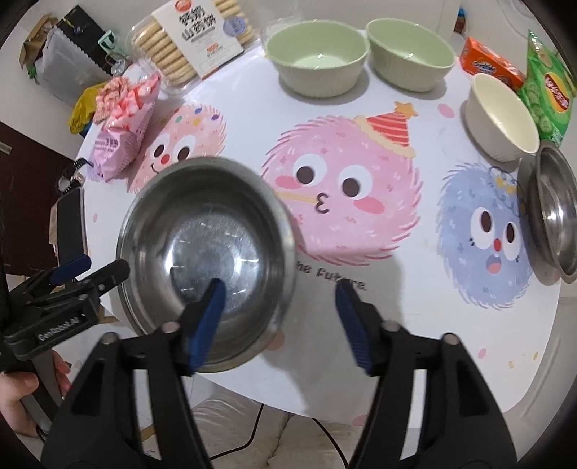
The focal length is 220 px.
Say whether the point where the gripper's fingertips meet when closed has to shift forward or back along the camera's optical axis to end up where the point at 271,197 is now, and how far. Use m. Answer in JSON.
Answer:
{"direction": "forward", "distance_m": 0.028}

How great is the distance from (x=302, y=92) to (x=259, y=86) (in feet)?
0.23

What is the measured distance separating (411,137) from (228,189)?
0.20 metres

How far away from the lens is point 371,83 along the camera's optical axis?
218mm

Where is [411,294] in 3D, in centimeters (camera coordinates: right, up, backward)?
(11.9, -6.2, -16.8)

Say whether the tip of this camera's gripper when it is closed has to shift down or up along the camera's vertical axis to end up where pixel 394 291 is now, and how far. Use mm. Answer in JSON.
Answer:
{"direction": "down", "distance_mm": 22}

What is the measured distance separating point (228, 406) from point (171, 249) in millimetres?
289

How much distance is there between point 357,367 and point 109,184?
426 millimetres

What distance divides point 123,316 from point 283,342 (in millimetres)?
224

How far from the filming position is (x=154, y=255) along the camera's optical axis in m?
0.19

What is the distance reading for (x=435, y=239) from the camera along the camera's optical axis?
0.17 m

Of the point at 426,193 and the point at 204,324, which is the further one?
the point at 426,193

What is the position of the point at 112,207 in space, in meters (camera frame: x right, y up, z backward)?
(-0.259, 0.029, -0.272)

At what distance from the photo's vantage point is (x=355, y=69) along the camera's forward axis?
17.5 cm

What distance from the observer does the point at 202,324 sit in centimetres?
8.0

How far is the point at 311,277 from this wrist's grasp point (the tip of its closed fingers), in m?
0.07

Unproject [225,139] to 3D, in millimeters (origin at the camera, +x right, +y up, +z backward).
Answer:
(-64, 103, -243)

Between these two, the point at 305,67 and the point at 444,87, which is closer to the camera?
the point at 305,67

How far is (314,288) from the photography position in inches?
7.46

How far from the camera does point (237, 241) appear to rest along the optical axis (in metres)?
0.18

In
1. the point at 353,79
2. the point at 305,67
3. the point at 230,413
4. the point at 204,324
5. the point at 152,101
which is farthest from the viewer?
the point at 230,413

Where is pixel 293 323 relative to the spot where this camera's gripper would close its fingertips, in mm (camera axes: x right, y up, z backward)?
(12, -51, -58)

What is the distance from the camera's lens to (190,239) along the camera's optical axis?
0.19m

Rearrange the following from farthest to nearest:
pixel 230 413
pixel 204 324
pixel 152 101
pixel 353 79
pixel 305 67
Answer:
pixel 230 413
pixel 152 101
pixel 353 79
pixel 305 67
pixel 204 324

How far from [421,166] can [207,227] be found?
21.7 centimetres

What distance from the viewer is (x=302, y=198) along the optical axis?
0.21 m

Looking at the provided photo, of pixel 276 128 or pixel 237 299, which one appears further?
pixel 276 128
